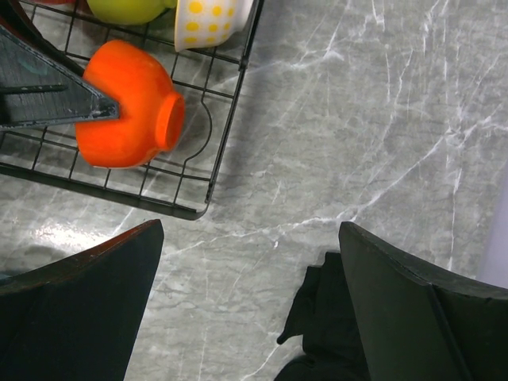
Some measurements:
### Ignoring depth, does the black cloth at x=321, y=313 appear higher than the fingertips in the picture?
No.

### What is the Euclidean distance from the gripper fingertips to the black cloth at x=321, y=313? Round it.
23 cm.

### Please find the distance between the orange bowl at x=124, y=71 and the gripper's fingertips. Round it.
17 cm, roughly.

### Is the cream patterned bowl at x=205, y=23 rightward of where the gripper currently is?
no

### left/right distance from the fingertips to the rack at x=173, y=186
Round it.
9 cm left to line up with the rack at x=173, y=186.

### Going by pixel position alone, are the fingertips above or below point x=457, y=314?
The fingertips appear above point x=457, y=314 in the image.

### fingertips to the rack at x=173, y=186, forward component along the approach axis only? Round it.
14 cm ahead.

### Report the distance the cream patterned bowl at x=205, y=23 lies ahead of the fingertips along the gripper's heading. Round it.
18 cm.

